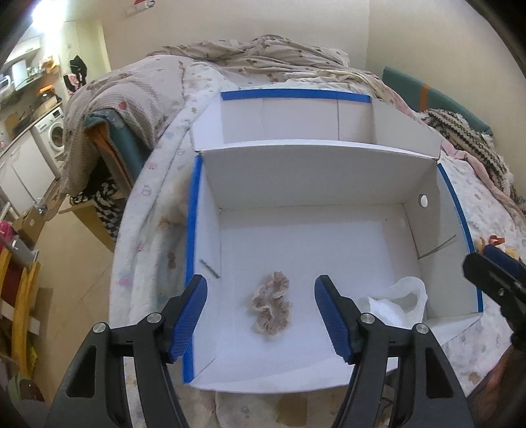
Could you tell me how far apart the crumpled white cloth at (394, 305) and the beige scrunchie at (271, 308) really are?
6.6 inches
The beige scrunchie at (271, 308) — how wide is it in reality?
2.0 inches
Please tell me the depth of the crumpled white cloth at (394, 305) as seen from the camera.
8.4 inches
